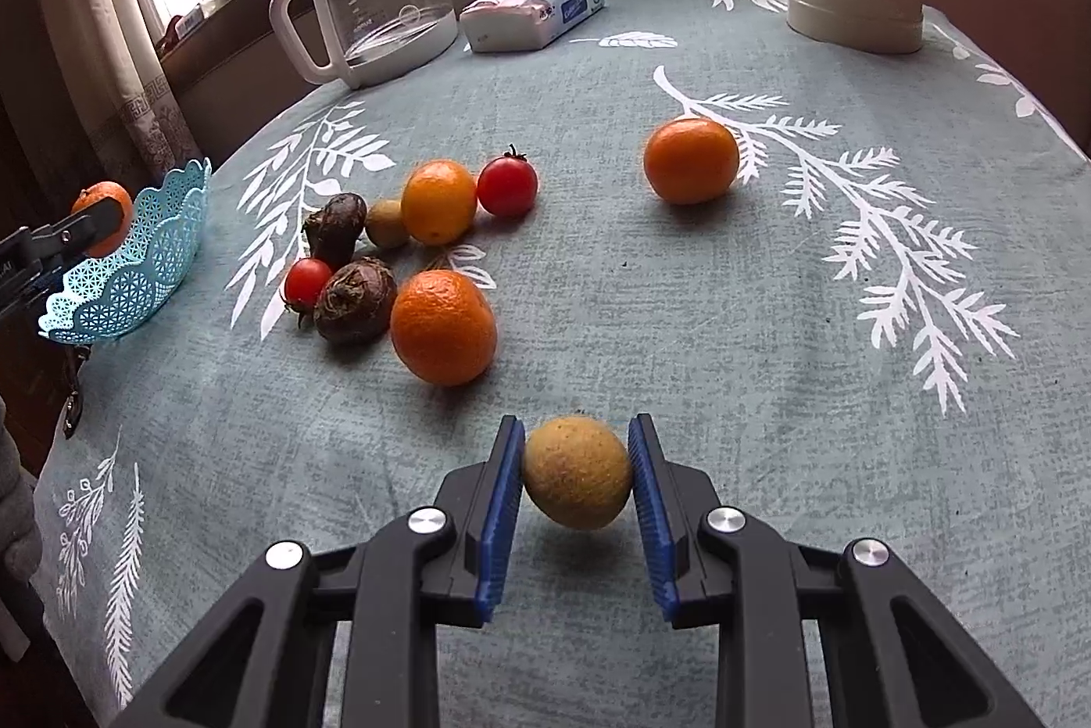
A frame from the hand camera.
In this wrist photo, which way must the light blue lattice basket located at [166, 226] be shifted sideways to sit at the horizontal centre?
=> right
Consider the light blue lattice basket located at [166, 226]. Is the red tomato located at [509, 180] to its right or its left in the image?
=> right
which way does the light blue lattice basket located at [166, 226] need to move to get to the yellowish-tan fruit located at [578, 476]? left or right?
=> right
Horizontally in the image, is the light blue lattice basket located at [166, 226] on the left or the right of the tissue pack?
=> left
